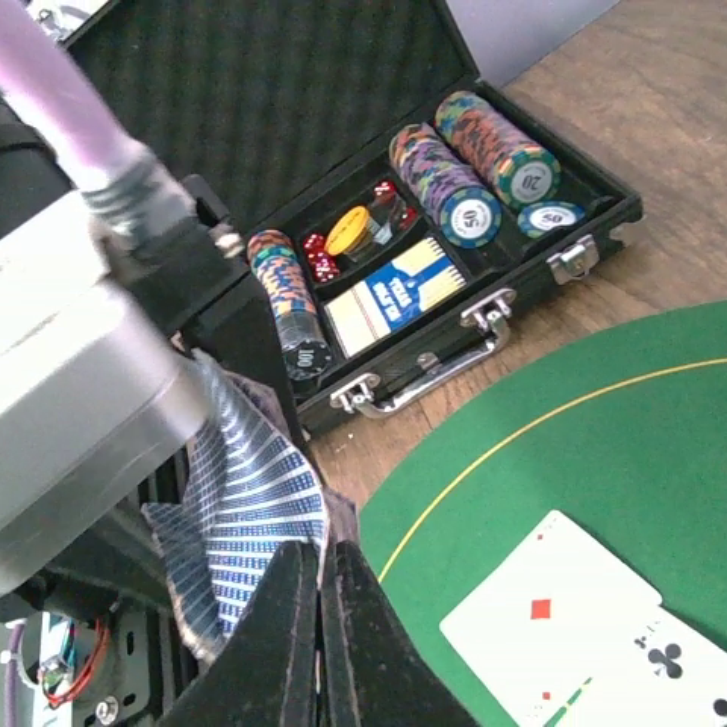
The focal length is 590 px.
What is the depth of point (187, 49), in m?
0.451
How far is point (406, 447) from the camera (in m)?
0.371
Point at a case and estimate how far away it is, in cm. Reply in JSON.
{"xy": [276, 99], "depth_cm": 47.7}
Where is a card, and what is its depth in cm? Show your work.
Position in the image: (535, 629)
Endpoints: (485, 684), (610, 556)
Apparent span = sqrt((610 - 485)**2 + (684 - 556)**2) = 179 px
Physical span ~ 8.4 cm
Depth = focal length * physical span / apparent span = 590 * 8.4 / 179 = 27.7 cm
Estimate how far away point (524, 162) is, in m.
0.378
